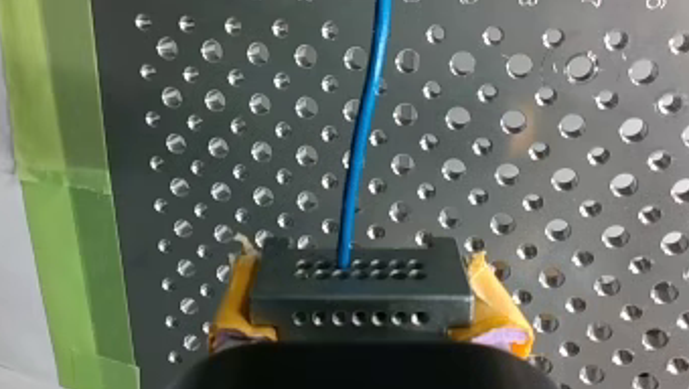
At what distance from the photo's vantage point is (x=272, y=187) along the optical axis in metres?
0.258

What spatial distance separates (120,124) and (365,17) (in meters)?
0.120

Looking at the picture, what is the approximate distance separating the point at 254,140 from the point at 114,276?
4.22 inches

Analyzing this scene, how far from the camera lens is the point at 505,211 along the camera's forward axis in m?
0.233

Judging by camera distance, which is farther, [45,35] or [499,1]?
[45,35]

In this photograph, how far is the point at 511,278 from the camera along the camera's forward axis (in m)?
0.241

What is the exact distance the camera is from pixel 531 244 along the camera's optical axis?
0.770 feet

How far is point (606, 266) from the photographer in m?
0.229

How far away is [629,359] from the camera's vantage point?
0.790 feet

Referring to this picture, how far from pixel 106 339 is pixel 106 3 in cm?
16.7

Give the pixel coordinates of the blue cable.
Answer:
(363, 134)

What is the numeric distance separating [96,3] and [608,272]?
23.0 cm

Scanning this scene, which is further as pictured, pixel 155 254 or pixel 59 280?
pixel 59 280

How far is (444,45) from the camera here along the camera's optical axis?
220 mm

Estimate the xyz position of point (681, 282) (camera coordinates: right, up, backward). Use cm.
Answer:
(12.4, -3.2, -22.4)

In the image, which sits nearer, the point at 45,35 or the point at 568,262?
the point at 568,262

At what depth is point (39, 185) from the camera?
11.56 inches

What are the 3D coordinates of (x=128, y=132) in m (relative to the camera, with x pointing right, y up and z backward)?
(-0.095, 0.027, -0.270)
